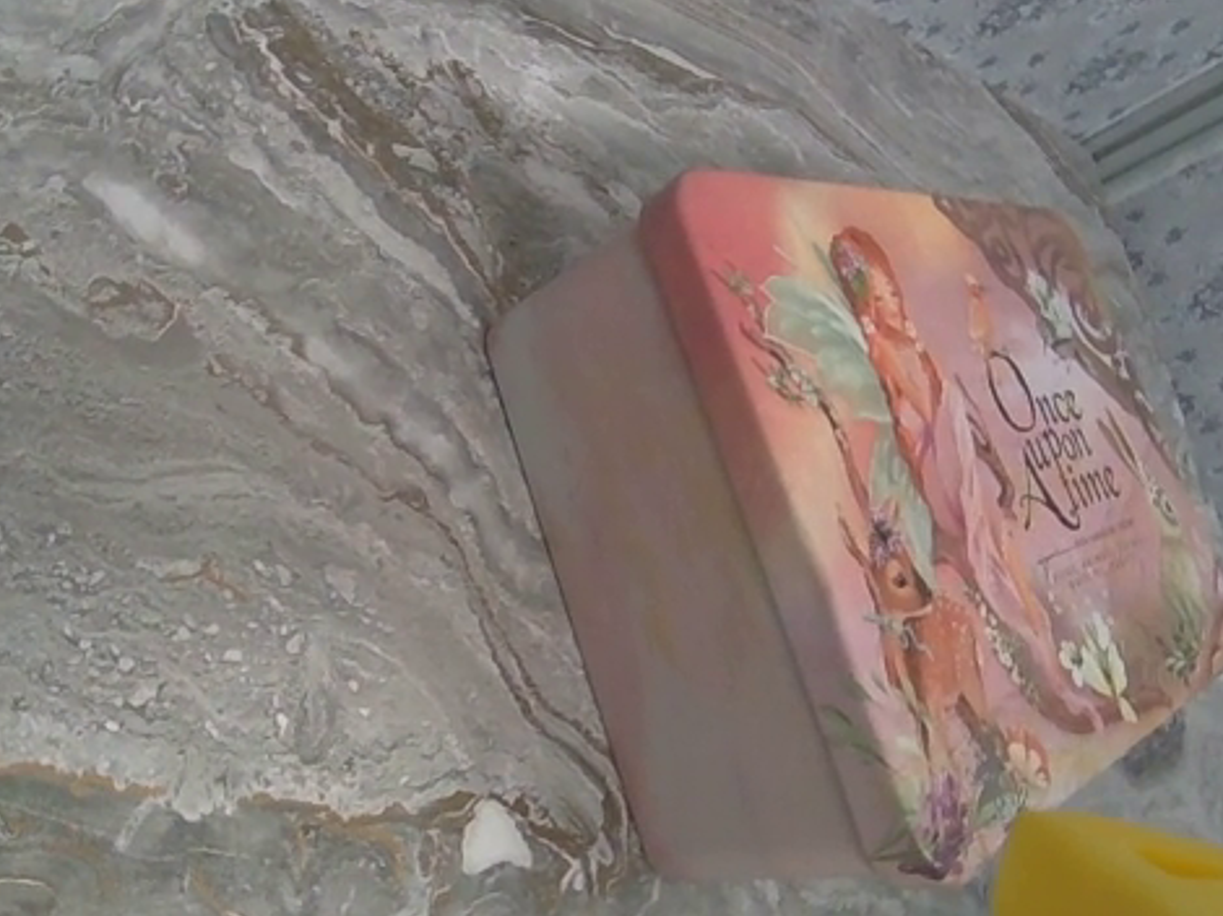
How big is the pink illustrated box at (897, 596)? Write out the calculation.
Actual size ~ 17.6 cm
Edge pixels: (758, 177), (986, 861)
Apparent size = sqrt((986 - 758)**2 + (861 - 177)**2) = 721 px
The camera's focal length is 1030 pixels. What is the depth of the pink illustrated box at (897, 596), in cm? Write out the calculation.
Depth = focal length * actual size / apparent size = 1030 * 17.6 / 721 = 25.1 cm
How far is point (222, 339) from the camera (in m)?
0.259
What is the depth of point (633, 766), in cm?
28.4
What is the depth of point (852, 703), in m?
0.226
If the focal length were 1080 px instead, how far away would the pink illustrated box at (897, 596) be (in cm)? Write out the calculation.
Depth = focal length * actual size / apparent size = 1080 * 17.6 / 721 = 26.4 cm
